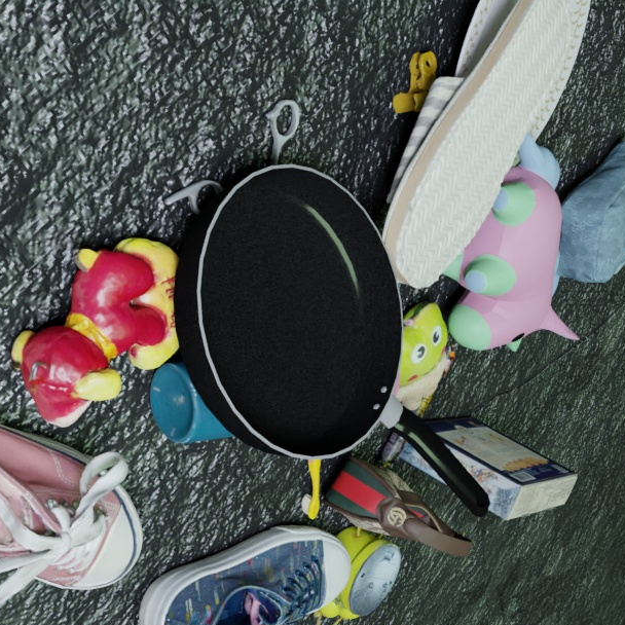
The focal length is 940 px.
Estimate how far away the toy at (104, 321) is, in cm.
59.6
